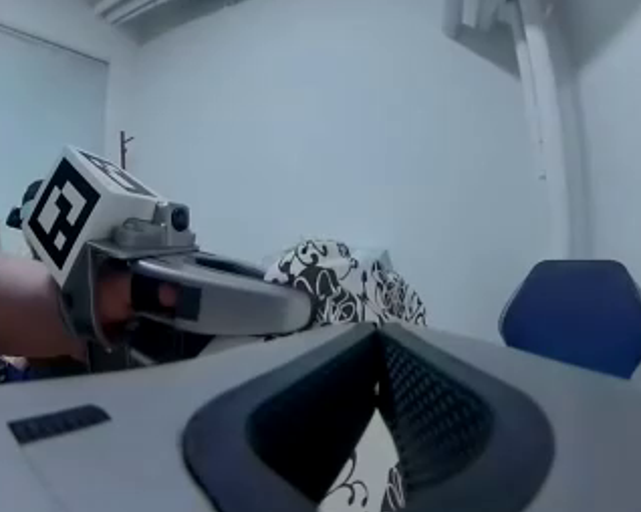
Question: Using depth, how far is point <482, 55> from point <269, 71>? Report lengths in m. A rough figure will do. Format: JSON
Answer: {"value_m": 1.41}

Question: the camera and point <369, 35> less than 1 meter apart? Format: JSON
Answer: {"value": false}

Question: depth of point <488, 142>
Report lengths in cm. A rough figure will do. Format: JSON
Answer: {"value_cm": 144}

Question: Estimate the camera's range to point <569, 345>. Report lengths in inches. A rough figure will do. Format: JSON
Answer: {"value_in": 30}

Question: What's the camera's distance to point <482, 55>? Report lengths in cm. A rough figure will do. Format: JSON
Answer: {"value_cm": 132}

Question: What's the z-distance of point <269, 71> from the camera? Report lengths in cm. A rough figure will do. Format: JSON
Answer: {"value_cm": 184}

